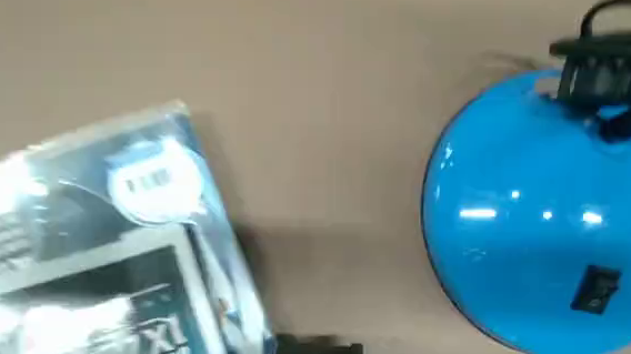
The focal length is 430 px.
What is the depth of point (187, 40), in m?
0.19
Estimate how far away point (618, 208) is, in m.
0.19
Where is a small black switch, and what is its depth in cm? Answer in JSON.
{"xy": [594, 290], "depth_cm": 18.5}
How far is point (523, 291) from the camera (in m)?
0.19
